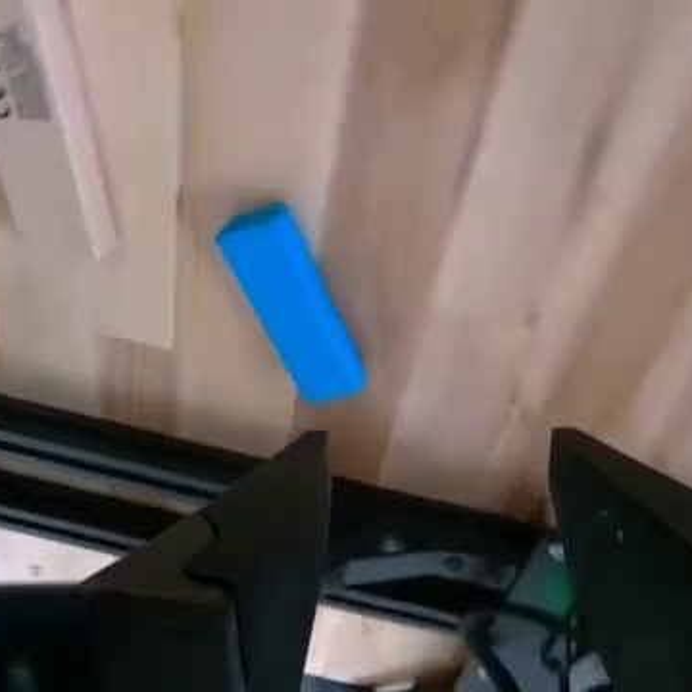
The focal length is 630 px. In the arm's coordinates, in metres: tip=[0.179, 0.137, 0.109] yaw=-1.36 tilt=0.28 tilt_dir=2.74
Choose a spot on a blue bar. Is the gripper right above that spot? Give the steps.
Blue bar: pixel (291, 304)
Going straight down, the gripper lands at: (480, 208)
Error right in the picture ~ -0.064 m
Error up in the picture ~ -0.035 m
Picture right, in the arm's axes = (cos(yaw), sin(yaw)) = (cos(-1.36), sin(-1.36)) = (0.209, -0.978)
Picture up, in the arm's axes = (-sin(yaw), cos(yaw)) = (0.978, 0.209)
Move = error right * picture right + error up * picture up = -0.064 * (0.209, -0.978) + (-0.035) * (0.978, 0.209) = (-0.048, 0.055) m
New position = tip + move = (0.179, 0.137) + (-0.048, 0.055) = (0.131, 0.192) m
Length of the move = sqrt((-0.048)**2 + 0.055**2) = 0.073 m
Lined up (within 0.02 m)? 0.073 >= 0.02, so no
